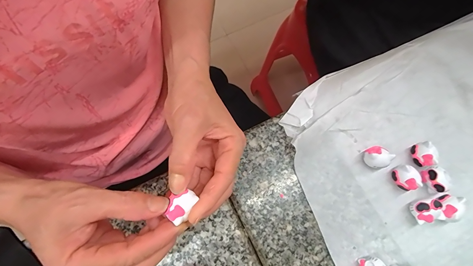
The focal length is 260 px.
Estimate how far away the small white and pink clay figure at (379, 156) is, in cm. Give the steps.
Endpoints: (362, 157), (395, 156)
True size ≈ 3.4 cm
Size in pixels = √((395 − 362)² + (157 − 156)²) = 33 px
Distance = focal length × true size ÷ size in pixels = 260 × 3.4 ÷ 33 = 26.8 cm
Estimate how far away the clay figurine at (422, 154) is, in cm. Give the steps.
Endpoints: (410, 154), (438, 154)
True size ≈ 2.9 cm
Size in pixels = 438 − 410 = 28 px
Distance = focal length × true size ÷ size in pixels = 260 × 2.9 ÷ 28 = 26.9 cm
